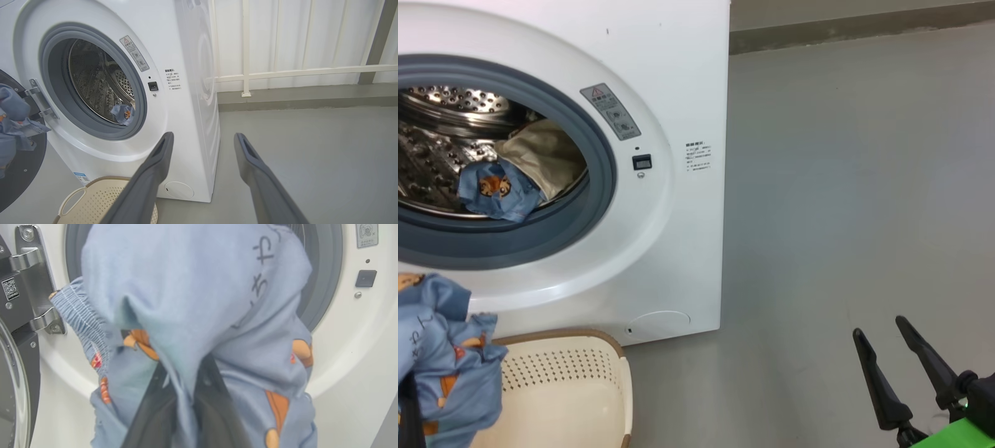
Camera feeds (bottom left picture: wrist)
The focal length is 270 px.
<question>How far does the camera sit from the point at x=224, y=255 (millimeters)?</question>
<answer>approximately 81 millimeters</answer>
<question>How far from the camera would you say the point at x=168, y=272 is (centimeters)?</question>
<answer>approximately 7.7 centimeters</answer>
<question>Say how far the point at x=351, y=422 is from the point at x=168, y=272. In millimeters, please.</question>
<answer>approximately 469 millimeters</answer>
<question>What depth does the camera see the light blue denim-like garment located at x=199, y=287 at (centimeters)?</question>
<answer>approximately 7.6 centimeters</answer>
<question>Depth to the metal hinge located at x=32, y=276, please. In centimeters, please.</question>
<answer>approximately 30.0 centimeters</answer>
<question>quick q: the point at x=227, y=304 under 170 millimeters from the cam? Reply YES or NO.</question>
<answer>YES</answer>
